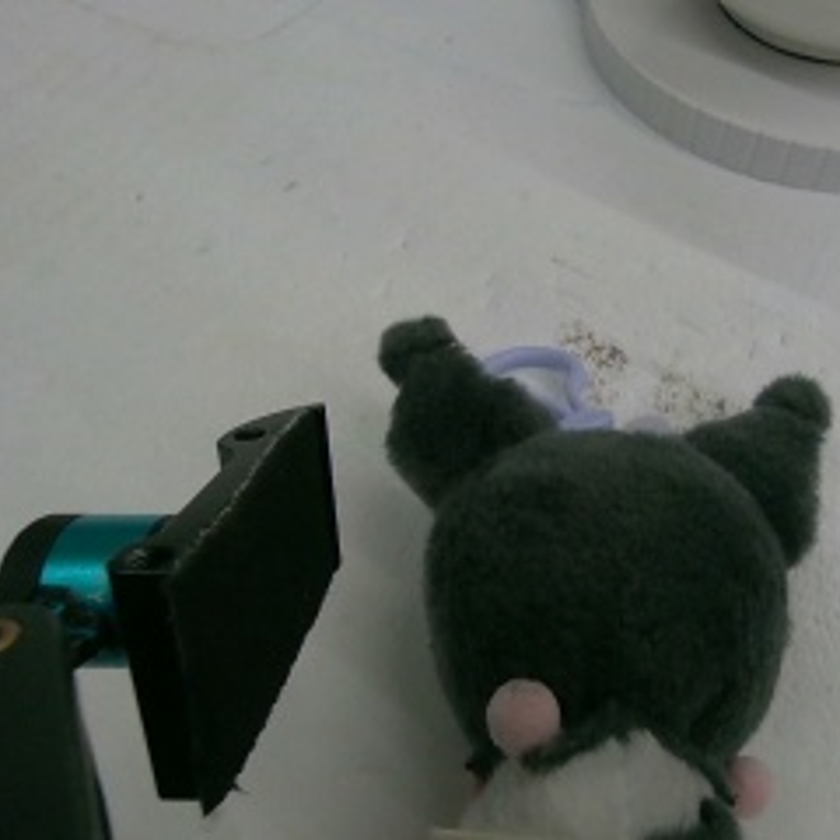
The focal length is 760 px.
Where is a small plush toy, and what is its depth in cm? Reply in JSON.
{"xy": [621, 537], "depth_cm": 11.3}
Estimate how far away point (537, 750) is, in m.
0.101
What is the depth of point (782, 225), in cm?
22.3
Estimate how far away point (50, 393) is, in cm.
18.5
